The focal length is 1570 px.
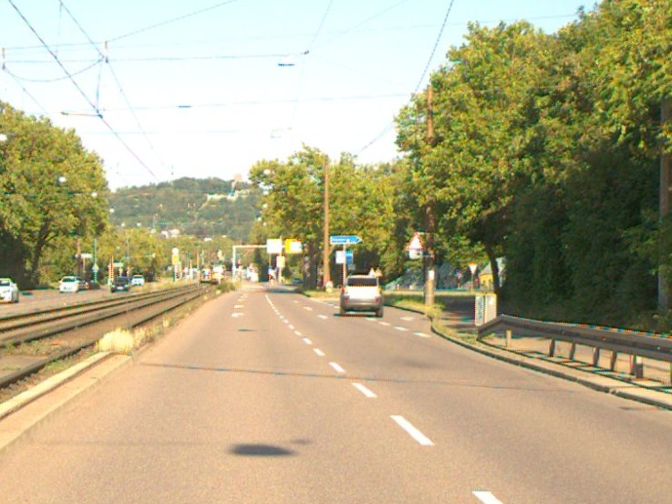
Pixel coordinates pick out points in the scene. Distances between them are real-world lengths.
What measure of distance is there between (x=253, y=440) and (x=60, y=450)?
6.57 ft

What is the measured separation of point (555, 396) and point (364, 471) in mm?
9849

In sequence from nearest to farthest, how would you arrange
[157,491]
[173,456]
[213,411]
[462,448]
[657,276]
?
[157,491]
[173,456]
[462,448]
[213,411]
[657,276]

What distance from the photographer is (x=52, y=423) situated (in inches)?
575

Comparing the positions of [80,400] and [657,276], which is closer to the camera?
[80,400]

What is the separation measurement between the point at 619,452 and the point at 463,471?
231 cm

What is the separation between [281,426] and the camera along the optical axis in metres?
15.6

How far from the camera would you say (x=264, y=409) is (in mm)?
17566

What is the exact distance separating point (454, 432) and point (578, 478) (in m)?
3.51

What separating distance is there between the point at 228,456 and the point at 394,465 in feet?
4.53

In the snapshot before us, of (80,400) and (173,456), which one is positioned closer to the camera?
(173,456)

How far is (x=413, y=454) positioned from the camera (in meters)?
13.4

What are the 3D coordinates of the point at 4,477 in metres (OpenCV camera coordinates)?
(-2.36, 1.53, 11.14)

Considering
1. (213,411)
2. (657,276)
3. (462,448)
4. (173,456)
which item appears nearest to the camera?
(173,456)

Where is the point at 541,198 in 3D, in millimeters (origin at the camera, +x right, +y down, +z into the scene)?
(7019, -1735, 54118)

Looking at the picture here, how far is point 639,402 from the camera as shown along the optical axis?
2042cm

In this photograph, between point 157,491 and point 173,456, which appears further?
point 173,456

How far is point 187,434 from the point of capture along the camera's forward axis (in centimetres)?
1462

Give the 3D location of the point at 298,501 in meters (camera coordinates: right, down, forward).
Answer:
(-0.25, 1.58, 10.42)

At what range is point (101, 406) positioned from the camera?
57.3 ft

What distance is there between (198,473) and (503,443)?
3813 millimetres

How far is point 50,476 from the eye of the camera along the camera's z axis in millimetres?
11359

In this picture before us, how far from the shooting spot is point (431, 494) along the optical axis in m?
10.9
